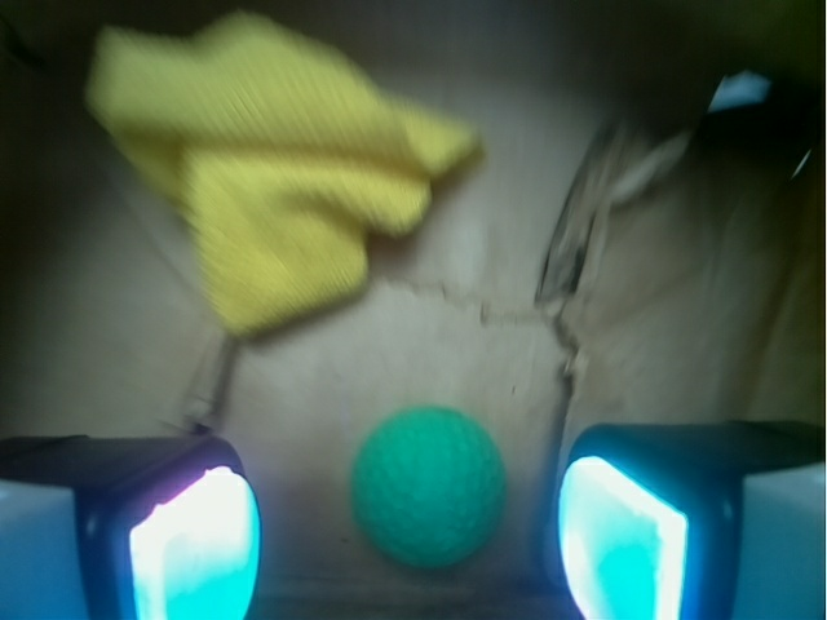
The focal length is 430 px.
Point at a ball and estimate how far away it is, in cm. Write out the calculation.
Position in the image: (429, 486)
Edge pixels: (429, 406), (429, 568)
Span in pixels = 568 − 406 = 162 px
True span ≈ 3.8 cm
Depth = focal length × true span ÷ span in pixels = 430 × 3.8 ÷ 162 = 10.1 cm
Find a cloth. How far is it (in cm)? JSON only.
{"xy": [278, 181], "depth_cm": 9.7}
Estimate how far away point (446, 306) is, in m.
0.134
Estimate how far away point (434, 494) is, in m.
0.096
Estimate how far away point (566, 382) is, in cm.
13.2
